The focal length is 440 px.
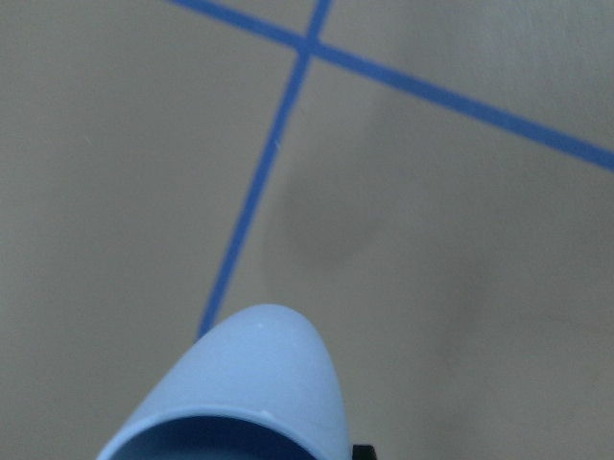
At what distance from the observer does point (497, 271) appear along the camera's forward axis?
0.28 meters

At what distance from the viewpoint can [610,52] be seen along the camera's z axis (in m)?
0.27

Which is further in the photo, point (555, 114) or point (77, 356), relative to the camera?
point (77, 356)

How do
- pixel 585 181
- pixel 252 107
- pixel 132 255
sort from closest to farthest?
pixel 585 181, pixel 252 107, pixel 132 255

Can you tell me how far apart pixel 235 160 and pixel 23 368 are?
0.826 feet

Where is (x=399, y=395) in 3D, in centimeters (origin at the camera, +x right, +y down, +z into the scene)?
(6.2, 11.3, 29.8)

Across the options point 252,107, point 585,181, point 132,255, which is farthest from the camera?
point 132,255

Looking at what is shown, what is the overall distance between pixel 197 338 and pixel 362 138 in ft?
0.62

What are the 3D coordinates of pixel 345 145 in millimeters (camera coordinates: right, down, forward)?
(26, -57, 303)

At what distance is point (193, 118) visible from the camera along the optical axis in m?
0.33

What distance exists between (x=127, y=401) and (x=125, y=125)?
21.4 cm

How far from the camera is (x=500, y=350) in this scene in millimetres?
284

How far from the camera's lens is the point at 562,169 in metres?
0.28

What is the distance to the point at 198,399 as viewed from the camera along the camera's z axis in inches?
4.71

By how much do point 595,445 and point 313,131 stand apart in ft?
0.88

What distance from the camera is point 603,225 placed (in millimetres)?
270

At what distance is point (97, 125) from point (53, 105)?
4.4 cm

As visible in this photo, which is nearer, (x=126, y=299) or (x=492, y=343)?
(x=492, y=343)

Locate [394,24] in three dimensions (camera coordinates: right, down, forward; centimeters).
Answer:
(5.8, -13.6, 29.5)

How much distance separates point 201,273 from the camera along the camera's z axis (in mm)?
328

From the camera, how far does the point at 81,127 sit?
0.35 m

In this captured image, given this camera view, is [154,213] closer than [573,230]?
No

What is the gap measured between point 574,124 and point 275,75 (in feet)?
0.65
